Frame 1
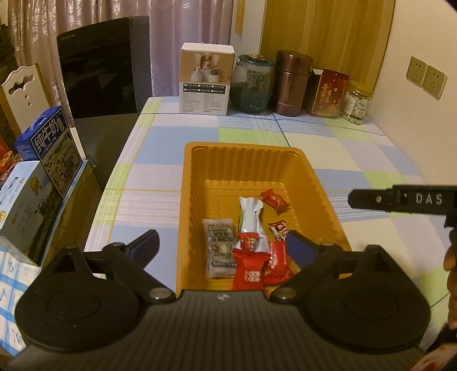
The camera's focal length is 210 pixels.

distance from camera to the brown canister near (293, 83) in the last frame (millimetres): 549
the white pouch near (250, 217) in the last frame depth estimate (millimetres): 301
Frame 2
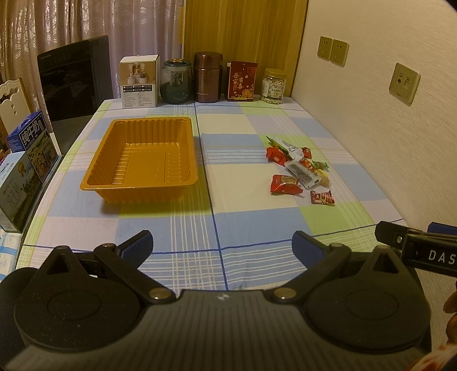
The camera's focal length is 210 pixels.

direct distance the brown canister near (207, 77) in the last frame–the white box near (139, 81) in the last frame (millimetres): 250
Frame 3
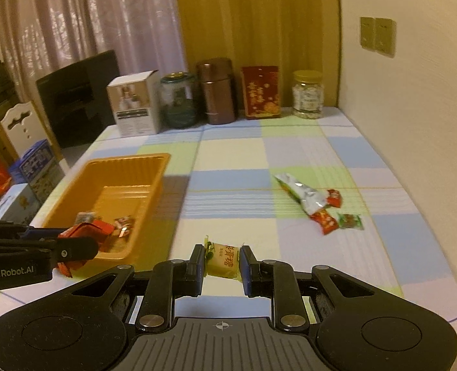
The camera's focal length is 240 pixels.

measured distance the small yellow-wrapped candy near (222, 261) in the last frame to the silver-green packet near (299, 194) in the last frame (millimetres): 306
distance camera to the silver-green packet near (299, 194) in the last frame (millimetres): 412
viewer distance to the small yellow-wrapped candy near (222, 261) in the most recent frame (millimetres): 136
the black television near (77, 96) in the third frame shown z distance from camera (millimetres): 818
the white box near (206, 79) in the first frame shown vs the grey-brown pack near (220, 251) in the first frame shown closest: grey-brown pack
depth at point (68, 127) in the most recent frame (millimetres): 909
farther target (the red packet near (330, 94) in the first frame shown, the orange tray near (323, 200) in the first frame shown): red packet
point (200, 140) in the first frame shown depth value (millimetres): 482
